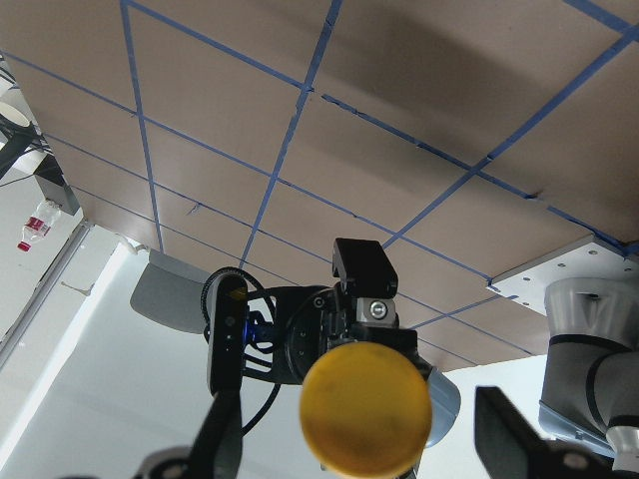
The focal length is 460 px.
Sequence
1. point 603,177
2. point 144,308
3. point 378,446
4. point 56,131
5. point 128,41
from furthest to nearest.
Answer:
1. point 144,308
2. point 56,131
3. point 128,41
4. point 603,177
5. point 378,446

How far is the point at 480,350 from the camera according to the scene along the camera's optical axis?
1162 millimetres

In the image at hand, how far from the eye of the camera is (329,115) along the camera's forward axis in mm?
598

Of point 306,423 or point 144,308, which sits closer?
point 306,423

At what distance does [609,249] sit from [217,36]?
0.571m

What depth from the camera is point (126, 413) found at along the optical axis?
208.4 cm

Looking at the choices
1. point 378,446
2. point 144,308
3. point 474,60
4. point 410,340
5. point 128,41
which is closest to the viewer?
point 378,446

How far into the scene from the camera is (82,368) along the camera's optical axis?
2125 millimetres

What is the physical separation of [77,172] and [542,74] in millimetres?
971

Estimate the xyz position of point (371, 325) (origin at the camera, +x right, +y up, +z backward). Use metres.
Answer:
(0.031, -0.051, -0.278)

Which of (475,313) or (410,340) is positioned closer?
(410,340)

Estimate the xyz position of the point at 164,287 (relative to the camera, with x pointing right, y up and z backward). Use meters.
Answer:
(-0.720, -0.214, -2.132)

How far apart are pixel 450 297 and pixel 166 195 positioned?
2.103ft

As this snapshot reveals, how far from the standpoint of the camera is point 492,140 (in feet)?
1.762

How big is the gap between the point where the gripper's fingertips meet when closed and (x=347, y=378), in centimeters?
7.5

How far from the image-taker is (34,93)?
2.625 feet

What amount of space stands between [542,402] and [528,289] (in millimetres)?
191

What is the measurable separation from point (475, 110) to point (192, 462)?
48.6cm

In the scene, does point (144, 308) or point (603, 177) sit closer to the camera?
point (603, 177)

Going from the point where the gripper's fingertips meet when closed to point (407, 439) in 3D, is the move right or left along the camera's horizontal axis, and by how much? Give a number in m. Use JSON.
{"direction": "right", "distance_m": 0.029}

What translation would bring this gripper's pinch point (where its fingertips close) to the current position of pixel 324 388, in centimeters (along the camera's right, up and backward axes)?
(-1.0, -1.7, -7.4)

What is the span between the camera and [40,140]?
1063 millimetres

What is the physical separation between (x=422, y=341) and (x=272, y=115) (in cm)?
83.7

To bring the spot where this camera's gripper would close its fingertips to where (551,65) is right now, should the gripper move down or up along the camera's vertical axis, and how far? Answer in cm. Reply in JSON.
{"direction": "up", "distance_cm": 22.2}

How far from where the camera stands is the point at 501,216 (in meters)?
0.658

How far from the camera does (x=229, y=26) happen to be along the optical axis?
0.523m

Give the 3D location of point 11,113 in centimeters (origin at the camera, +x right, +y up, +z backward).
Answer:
(-65.1, 27.0, -97.1)
